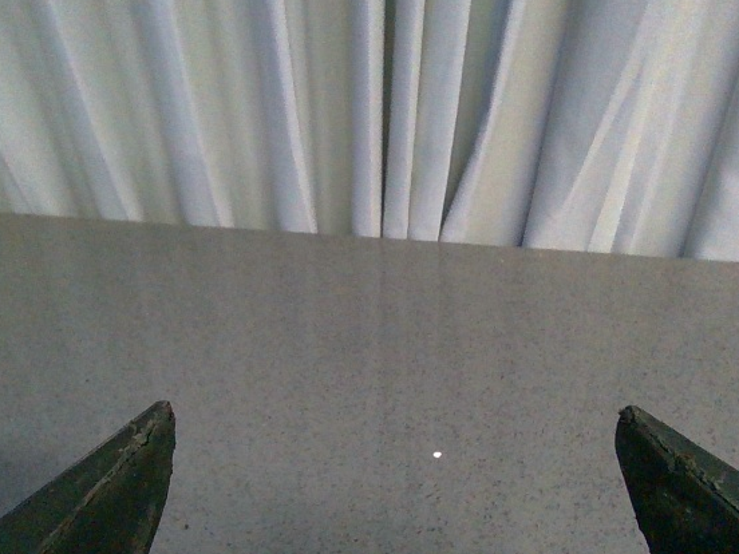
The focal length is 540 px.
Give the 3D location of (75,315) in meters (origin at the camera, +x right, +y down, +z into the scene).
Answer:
(-0.307, 0.040, 0.543)

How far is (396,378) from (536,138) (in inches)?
12.95

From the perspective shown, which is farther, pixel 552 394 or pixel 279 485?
pixel 552 394

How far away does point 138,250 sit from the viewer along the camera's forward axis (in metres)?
0.674

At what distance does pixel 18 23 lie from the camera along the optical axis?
0.650 metres

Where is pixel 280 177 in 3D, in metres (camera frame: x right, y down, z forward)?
(-0.114, -0.126, 0.682)

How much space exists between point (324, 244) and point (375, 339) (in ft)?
0.707

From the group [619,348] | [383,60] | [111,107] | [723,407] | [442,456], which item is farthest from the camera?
[111,107]

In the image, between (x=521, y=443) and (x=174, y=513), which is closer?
(x=174, y=513)

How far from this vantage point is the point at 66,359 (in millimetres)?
479

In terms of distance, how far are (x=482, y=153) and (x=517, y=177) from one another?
0.200 ft

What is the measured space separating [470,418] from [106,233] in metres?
0.558

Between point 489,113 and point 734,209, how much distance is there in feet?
0.939

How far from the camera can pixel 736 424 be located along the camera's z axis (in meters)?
0.406

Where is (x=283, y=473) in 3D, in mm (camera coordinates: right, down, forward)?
(-61, 139, 369)

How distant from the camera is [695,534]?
0.079 meters

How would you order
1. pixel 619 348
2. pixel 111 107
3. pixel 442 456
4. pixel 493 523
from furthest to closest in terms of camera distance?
pixel 111 107, pixel 619 348, pixel 442 456, pixel 493 523

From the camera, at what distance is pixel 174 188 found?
728 mm

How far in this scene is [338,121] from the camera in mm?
644

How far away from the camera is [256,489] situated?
0.356 meters

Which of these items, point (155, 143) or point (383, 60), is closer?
point (383, 60)

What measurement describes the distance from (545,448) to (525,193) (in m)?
0.347

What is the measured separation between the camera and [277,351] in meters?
0.492
